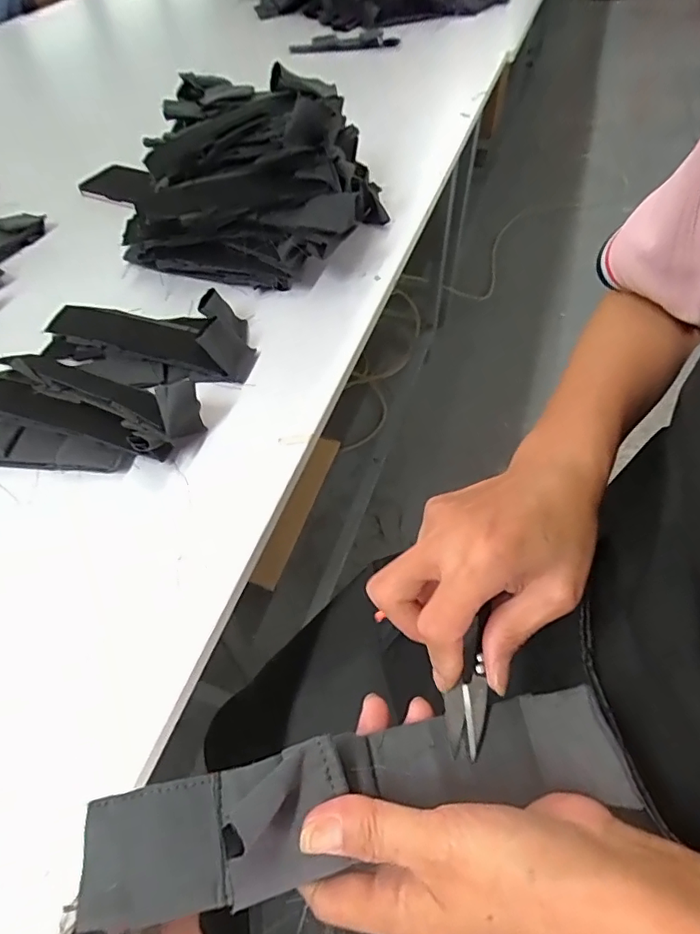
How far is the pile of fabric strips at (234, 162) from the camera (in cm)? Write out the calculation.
Endpoints: (79, 187), (380, 189)
Physical size ≈ 32.4 cm
Apparent size = √((380 − 79)² + (189 − 187)²) = 301 px
Focal length ≈ 530 px
Distance from the camera = focal length × physical size / apparent size = 530 × 32.4 / 301 = 57.0 cm
